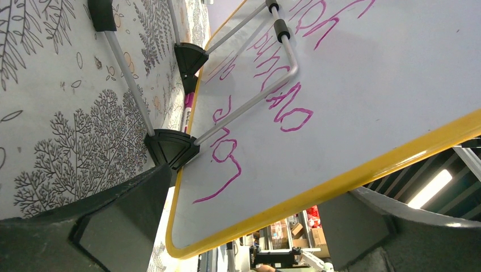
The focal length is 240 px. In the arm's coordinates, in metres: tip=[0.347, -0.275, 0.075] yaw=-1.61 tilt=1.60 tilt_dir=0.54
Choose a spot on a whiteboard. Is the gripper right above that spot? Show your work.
Whiteboard: pixel (376, 106)
Going straight down, the gripper lands at: (238, 169)
Offset right in the image ≈ -0.039 m, ignoring height (the point only appears right of the landing spot because of the viewpoint)
Offset up in the image ≈ -0.023 m, ignoring height (the point only appears above the landing spot because of the viewpoint)
Image right, in the arm's axes = (cos(yaw), sin(yaw)) = (cos(-1.61), sin(-1.61)) = (-0.039, -0.999)
Image up, in the arm's axes = (-sin(yaw), cos(yaw)) = (0.999, -0.039)
Move = offset right · image right + offset up · image up = -0.039 · (-0.039, -0.999) + (-0.023) · (0.999, -0.039) = (-0.021, 0.040) m
Goal = tip + move = (0.347, -0.275) + (-0.021, 0.040) = (0.326, -0.235) m
Length of the move = √((-0.021)² + 0.040²) = 0.045 m
Lined up (within 0.02 m)? 0.045 ≥ 0.02, so no
